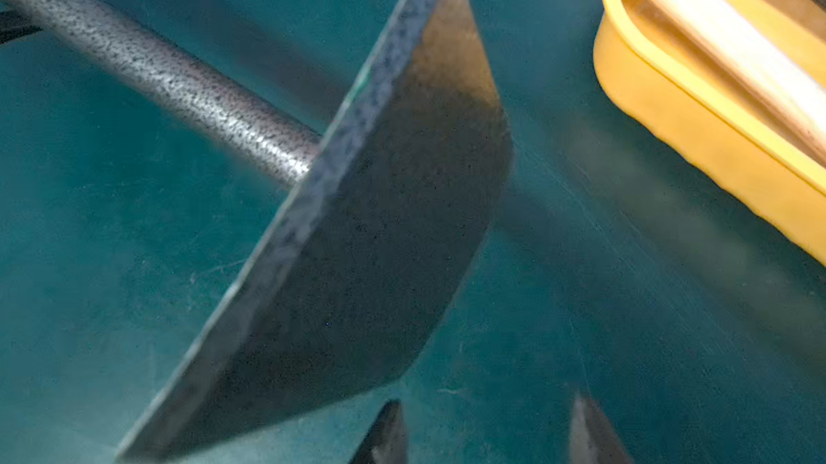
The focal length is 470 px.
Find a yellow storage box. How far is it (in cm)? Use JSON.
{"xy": [699, 112], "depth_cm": 23.3}
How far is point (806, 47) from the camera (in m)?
0.337
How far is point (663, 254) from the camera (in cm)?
26.8
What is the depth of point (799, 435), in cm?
23.4
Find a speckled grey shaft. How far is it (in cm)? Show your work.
Position in the image: (211, 103)
Endpoints: (127, 83), (158, 35)
Size in pixels = sqrt((158 - 127)^2 + (83 - 35)^2) = 57 px
True size: about 1.9 cm
Distance from the camera = focal length * true size / size in pixels = 470 * 1.9 / 57 = 15.7 cm
